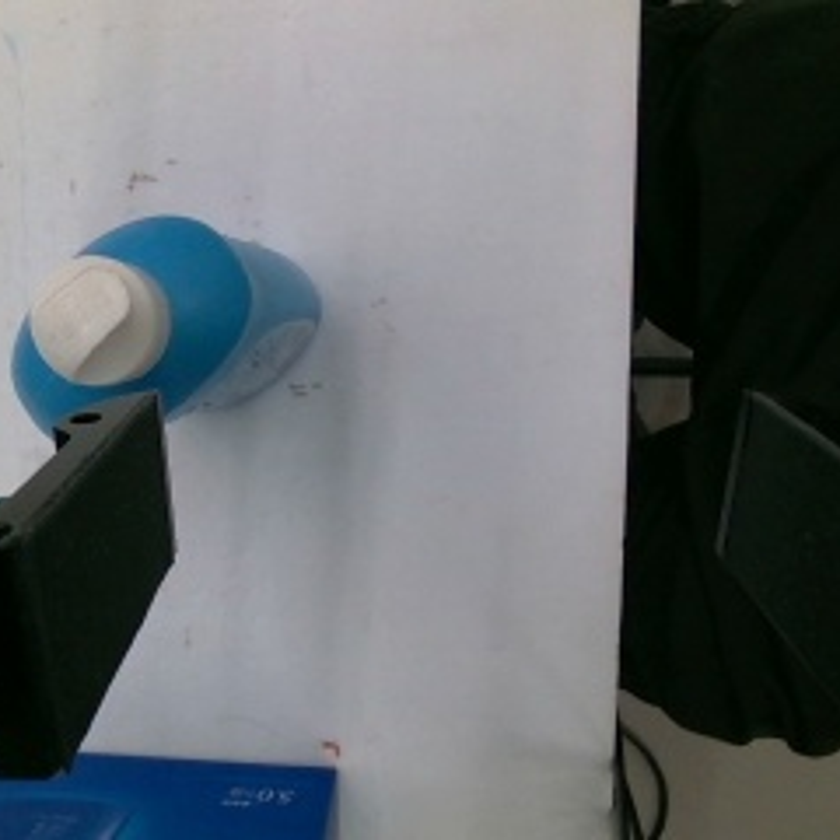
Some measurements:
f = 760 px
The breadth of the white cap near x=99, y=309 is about 3.3 centimetres.
